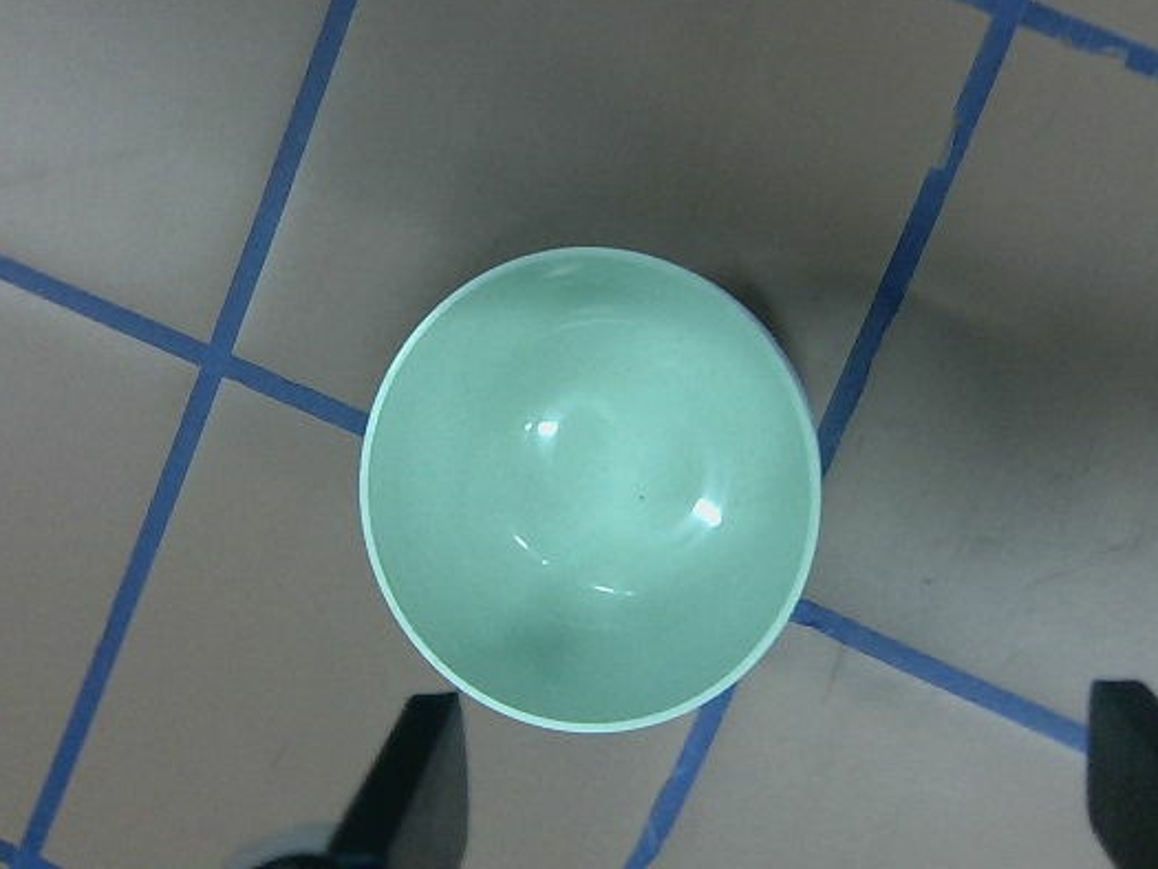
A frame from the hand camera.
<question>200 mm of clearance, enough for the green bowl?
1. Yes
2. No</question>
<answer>1</answer>
